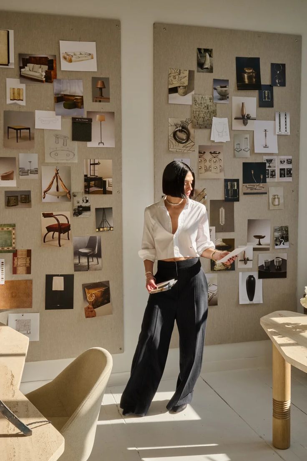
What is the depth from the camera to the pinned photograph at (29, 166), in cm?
314.3
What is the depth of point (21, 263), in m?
3.172
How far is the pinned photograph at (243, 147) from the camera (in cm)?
354.5
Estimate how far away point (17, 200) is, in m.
3.139
